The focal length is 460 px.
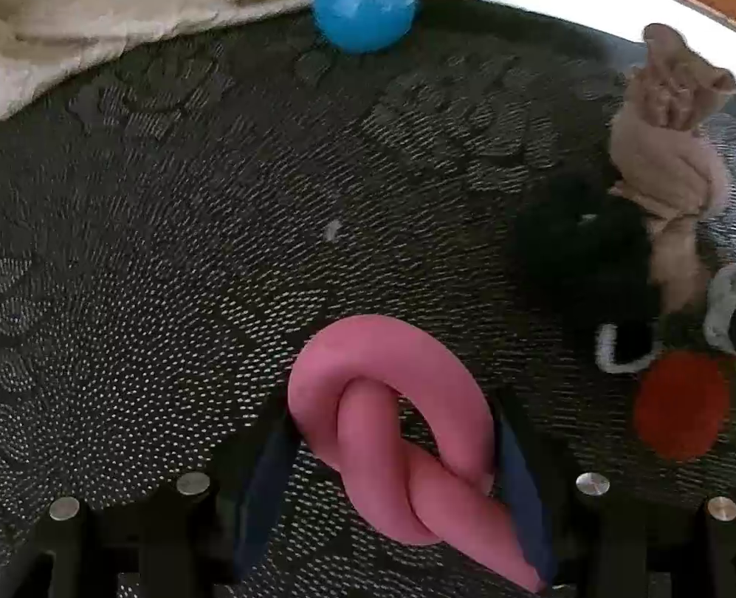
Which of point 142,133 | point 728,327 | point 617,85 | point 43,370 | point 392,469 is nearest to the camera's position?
point 392,469

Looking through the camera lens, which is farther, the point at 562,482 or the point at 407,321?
the point at 407,321

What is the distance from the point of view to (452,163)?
19.5 centimetres

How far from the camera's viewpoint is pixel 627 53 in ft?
0.799

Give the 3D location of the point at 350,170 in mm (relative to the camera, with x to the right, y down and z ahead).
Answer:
(-8, -55, 191)

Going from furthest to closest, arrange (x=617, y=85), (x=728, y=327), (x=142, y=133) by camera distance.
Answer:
1. (x=617, y=85)
2. (x=142, y=133)
3. (x=728, y=327)

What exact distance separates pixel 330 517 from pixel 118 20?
0.277 meters

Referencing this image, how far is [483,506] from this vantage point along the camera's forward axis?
0.093 metres

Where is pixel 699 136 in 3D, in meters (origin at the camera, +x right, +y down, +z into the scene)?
(0.150, -0.073, 0.156)

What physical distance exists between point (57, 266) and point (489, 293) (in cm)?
18.8

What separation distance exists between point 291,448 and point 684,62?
19.9cm

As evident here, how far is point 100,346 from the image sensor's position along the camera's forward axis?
159 millimetres

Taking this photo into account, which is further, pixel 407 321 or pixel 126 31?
pixel 126 31

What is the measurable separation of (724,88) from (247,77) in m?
0.224

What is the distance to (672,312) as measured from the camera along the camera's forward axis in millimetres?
178

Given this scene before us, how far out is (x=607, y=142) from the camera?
0.207m

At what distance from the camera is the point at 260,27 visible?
0.222 meters

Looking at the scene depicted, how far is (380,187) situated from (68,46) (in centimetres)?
21.3

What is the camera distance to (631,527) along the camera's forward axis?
2.40 inches

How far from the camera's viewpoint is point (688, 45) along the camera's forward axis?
0.438 ft

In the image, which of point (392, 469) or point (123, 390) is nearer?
point (392, 469)

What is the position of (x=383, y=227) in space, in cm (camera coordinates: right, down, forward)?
(0.6, -2.9, 18.3)
